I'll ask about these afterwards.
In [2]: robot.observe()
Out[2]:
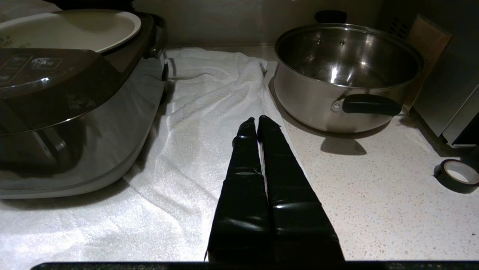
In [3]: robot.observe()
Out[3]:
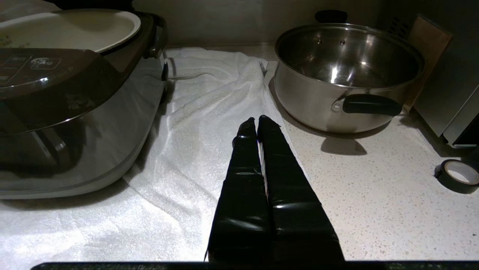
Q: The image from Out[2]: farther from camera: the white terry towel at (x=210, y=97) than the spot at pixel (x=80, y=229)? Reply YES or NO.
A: YES
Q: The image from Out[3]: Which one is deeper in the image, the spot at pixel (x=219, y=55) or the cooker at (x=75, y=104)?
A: The spot at pixel (x=219, y=55) is further away.
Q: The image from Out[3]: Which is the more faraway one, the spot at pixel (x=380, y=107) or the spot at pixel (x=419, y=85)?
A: My answer is the spot at pixel (x=419, y=85).
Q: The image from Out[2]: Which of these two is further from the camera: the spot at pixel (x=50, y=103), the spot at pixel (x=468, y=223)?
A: The spot at pixel (x=468, y=223) is more distant.
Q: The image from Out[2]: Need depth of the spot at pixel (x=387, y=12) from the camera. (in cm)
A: 53.4 centimetres.
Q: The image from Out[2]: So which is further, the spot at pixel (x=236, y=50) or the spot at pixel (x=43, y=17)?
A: The spot at pixel (x=236, y=50) is the farther one.
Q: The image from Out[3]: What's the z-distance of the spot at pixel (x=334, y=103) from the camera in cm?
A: It's about 36.7 centimetres away.
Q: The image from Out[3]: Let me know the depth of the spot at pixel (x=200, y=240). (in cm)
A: Around 30.2 centimetres.
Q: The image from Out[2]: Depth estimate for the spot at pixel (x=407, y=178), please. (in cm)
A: Close to 37.2 centimetres.
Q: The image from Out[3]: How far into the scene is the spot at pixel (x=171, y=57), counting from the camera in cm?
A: 63.4 centimetres.
